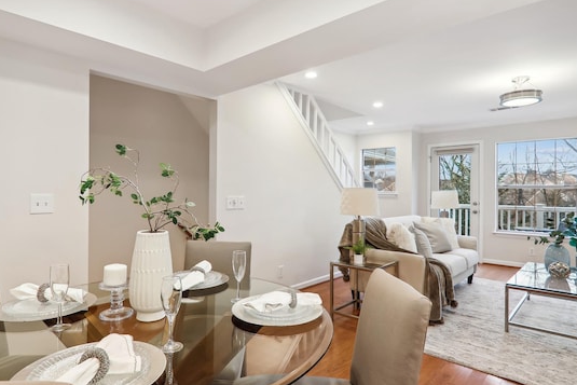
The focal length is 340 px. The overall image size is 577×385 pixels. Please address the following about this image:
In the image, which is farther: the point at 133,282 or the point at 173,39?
the point at 173,39

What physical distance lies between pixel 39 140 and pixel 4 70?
0.44 m

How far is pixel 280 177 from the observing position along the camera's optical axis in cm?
372

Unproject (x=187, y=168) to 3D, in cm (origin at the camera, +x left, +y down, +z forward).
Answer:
(116, -27, 383)

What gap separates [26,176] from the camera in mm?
2049

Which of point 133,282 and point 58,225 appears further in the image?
point 58,225

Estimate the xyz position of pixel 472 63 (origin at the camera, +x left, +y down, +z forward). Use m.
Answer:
(-1.73, -1.22, 3.19)

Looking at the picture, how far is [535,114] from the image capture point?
5.16m

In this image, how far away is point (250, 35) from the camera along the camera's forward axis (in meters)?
2.21

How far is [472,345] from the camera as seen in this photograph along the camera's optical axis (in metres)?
2.70

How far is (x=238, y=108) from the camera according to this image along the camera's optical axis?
3323 millimetres

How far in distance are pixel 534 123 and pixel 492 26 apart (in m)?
3.74

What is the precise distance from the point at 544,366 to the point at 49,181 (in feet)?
11.6

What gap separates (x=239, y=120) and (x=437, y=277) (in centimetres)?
239

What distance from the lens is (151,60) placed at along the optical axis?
2.33 m

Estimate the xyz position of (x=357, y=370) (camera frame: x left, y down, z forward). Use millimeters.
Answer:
(-262, 679, 1314)

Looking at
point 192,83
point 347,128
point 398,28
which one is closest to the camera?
point 398,28

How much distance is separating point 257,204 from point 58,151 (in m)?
1.79

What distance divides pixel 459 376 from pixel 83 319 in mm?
2286

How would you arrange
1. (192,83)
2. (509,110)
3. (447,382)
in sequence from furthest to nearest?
1. (509,110)
2. (192,83)
3. (447,382)

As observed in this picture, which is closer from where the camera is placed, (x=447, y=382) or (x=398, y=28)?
(x=398, y=28)

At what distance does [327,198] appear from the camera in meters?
4.39

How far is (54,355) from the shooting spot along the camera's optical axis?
36.8 inches
